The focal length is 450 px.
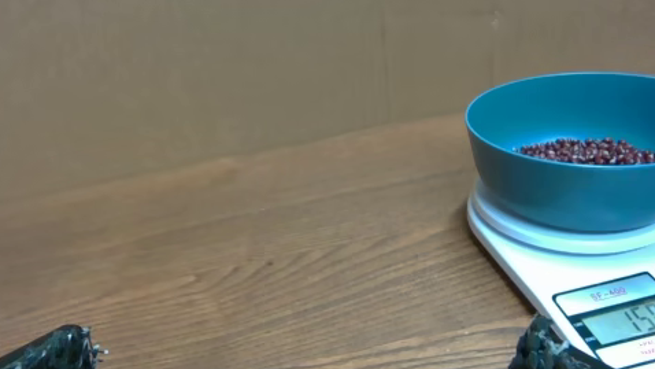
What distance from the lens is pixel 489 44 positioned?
1.970ft

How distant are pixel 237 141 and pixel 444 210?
0.310m

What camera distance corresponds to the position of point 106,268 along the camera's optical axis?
0.421 metres

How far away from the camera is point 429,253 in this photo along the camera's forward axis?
375 mm

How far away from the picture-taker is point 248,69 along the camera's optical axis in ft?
1.869

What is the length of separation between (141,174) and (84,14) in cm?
20.9

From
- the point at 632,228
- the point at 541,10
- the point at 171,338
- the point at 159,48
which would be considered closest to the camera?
the point at 632,228

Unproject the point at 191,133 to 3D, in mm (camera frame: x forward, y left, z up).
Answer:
(597, 185, 68)

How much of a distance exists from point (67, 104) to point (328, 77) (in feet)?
1.102

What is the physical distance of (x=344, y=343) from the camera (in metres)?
0.304

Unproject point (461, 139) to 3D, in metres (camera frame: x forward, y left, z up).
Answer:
(0.555, -0.164, 0.055)

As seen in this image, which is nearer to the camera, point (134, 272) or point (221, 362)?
point (221, 362)

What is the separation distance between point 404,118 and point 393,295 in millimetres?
347

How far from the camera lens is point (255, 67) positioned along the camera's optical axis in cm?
57.0

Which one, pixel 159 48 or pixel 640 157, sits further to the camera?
pixel 159 48

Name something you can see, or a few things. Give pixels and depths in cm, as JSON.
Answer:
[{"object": "bowl", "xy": [604, 151], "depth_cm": 36.6}]

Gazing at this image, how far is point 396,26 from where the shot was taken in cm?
57.3

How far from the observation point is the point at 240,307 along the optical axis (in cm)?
34.9
